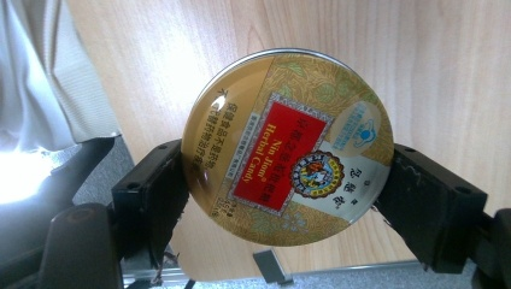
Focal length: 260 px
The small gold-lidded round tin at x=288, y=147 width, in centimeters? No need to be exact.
7
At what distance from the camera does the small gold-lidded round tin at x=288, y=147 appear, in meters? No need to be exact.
0.08
